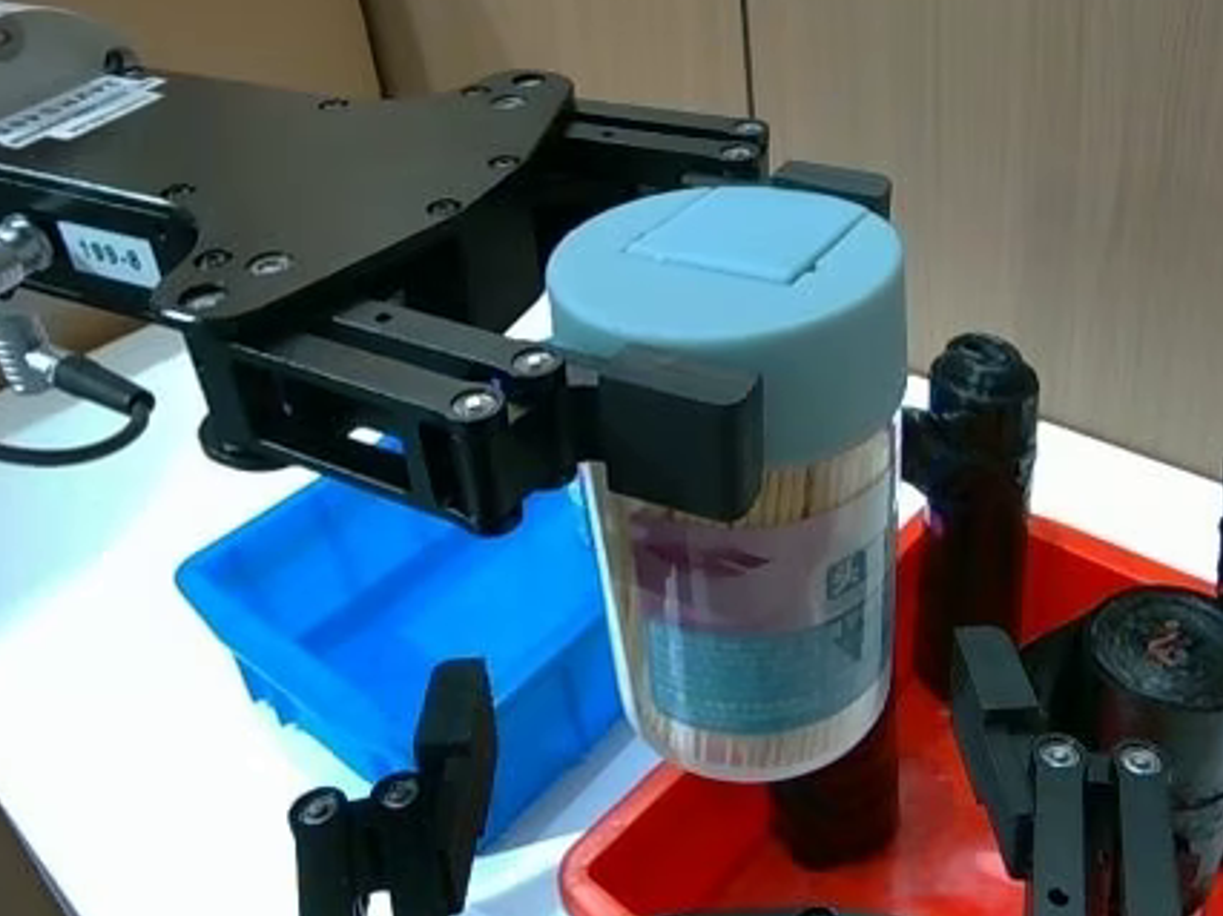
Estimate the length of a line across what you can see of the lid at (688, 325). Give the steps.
True size ≈ 4.6 cm
Opposite edges: (555, 325), (902, 325)
Apparent size = 902 - 555 = 347 px
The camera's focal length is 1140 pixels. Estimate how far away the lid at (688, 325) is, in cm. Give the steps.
Depth = focal length · true size / apparent size = 1140 · 4.6 / 347 = 15.1 cm
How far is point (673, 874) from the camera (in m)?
0.388
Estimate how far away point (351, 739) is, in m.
0.409
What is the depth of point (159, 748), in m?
0.498
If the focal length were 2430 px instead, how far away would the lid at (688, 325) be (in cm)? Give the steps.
Depth = focal length · true size / apparent size = 2430 · 4.6 / 347 = 32.2 cm
